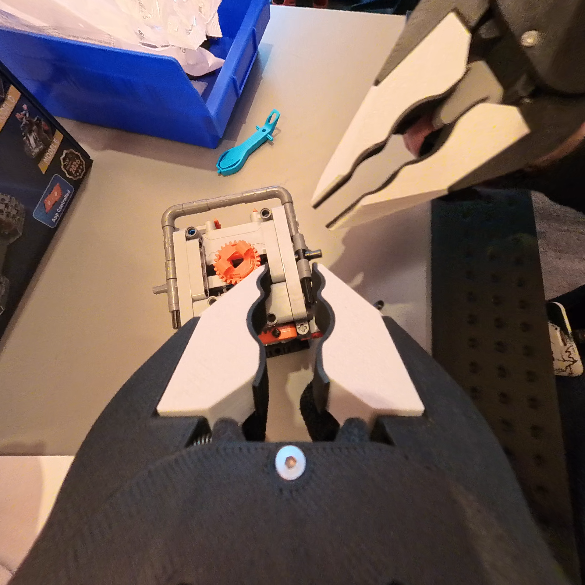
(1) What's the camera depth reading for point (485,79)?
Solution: roughly 4.9 inches
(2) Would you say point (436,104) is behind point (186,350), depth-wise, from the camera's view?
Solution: yes
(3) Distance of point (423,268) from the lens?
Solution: roughly 10.2 inches
